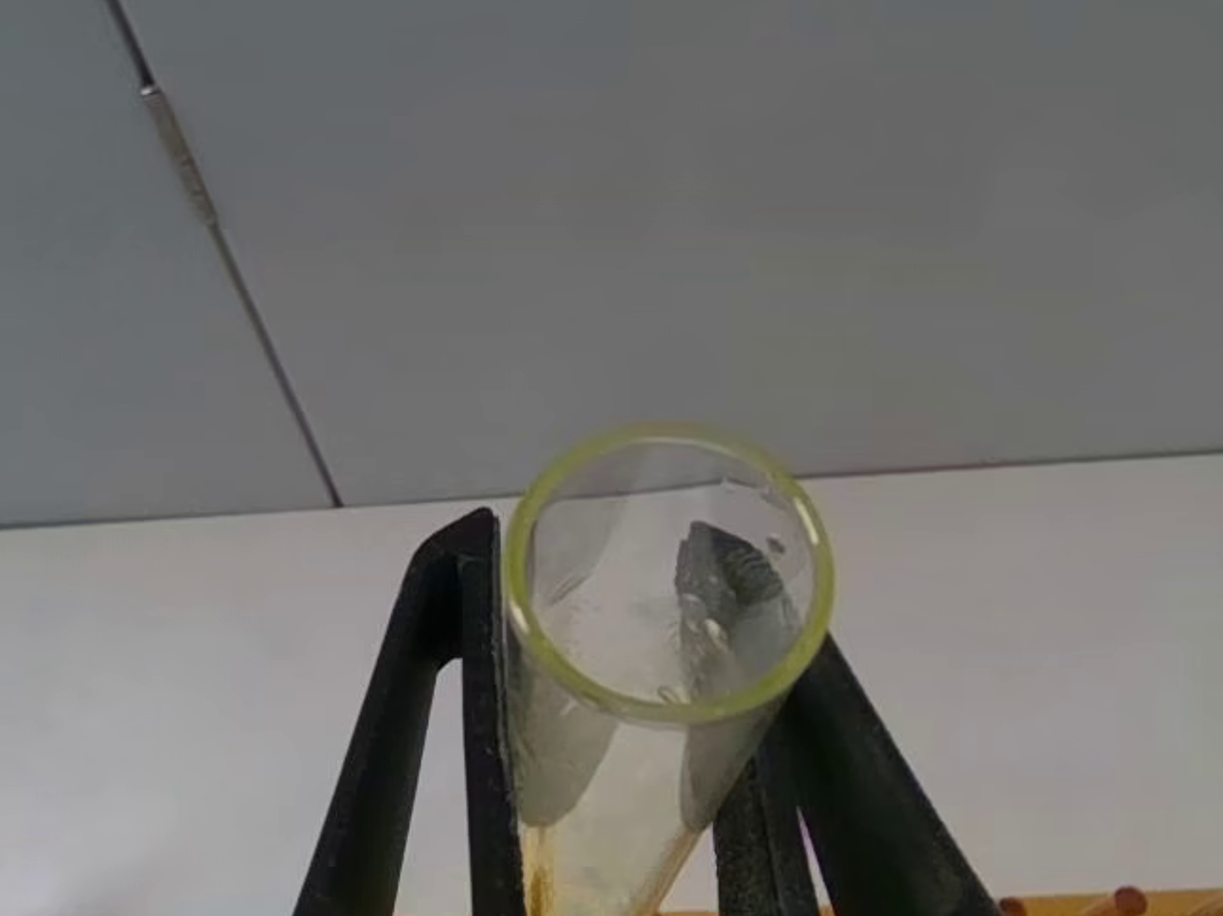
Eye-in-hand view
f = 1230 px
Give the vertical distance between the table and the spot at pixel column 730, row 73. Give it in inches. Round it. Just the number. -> 8
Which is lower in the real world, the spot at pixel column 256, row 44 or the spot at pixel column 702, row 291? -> spot at pixel column 702, row 291
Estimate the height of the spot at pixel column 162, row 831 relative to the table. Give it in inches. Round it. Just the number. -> 0
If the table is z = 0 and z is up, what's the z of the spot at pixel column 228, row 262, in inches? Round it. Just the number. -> 6
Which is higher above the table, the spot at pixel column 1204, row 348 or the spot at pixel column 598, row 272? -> spot at pixel column 598, row 272
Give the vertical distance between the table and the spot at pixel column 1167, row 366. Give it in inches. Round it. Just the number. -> 2
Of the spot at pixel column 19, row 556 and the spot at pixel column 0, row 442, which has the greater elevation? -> spot at pixel column 0, row 442
